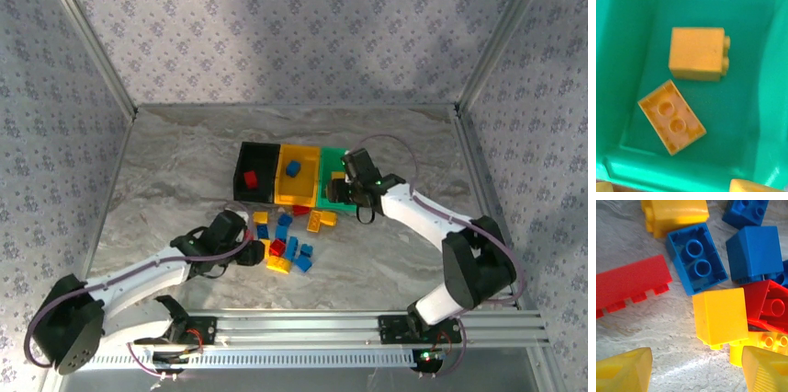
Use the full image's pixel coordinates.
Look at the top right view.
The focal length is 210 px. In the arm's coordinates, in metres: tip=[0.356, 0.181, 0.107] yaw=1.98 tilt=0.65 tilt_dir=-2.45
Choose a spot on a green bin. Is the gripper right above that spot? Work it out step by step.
Green bin: pixel (630, 34)
Where the gripper would land: (685, 177)
Error right in the image ≈ -0.037 m
Error up in the image ≈ 0.101 m
Image right, in the arm's axes = (cos(yaw), sin(yaw)) = (cos(1.98), sin(1.98)) = (-0.398, 0.917)
Image up, in the arm's axes = (-sin(yaw), cos(yaw)) = (-0.917, -0.398)
Move = error right × image right + error up × image up = -0.037 × (-0.398, 0.917) + 0.101 × (-0.917, -0.398) = (-0.078, -0.074) m
Target = tip + move = (0.356, 0.181) + (-0.078, -0.074) = (0.278, 0.107) m
Distance to move = √((-0.078)² + (-0.074)²) = 0.108 m
Lined up (within 0.02 m)? 0.108 ≥ 0.02, so no
